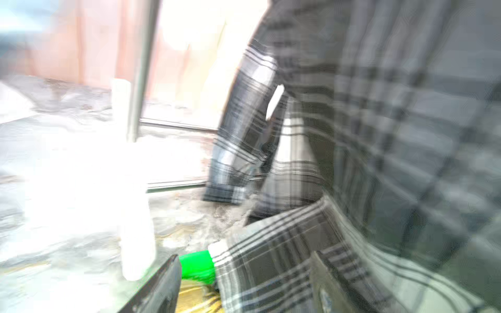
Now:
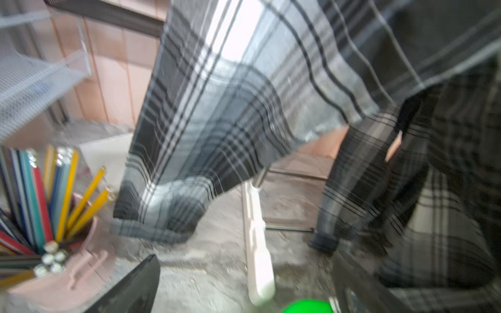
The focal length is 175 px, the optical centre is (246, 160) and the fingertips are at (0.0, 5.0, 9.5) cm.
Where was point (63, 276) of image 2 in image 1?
out of view
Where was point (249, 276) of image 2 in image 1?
[123, 251]
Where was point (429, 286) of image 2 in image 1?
[288, 209]
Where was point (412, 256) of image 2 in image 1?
[277, 185]
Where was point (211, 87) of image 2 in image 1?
out of view
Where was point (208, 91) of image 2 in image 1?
out of view
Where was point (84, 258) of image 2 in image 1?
out of view
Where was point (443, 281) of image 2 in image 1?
[297, 202]
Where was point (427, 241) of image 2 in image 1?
[287, 169]
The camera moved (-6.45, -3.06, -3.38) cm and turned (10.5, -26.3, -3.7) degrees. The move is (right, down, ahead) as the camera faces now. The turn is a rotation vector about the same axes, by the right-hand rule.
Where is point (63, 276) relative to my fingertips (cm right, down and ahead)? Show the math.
In image 1: out of view, so can't triangulate
Depth by eye ≈ 18.7 cm
Right of the camera ≈ -19.6 cm
Down from the camera ≈ 11.7 cm
Offset = (right, down, depth) - fingertips = (-19.6, 11.7, 18.7) - (0.0, 5.0, 9.5) = (-19.6, 6.7, 9.2) cm
Between the fingers? no
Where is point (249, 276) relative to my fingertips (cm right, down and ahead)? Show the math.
In image 1: (123, 251)
Lens distortion: small
Corrected for the turn = (123, 251) rotated by (-10.5, 26.3, 3.7) degrees = (207, 268)
Shift in x = 207 - 249 = -42 px
Pixels from centre = 207 - 246 = -39 px
Depth = (focal length * move right - pixels from centre * move ahead) / shift = (175 * (-6.45) - (-39) * (-3.38)) / (-42) = (-1128.75 - 131.82) / (-42) = -1260.57 / (-42) = 30.0 cm
Right of the camera ≈ 0.5 cm
Down from the camera ≈ 18.7 cm
Offset = (right, down, depth) - fingertips = (0.5, 18.7, 30.0) - (0.0, 5.0, 9.5) = (0.5, 13.7, 20.5) cm
Between the fingers? no
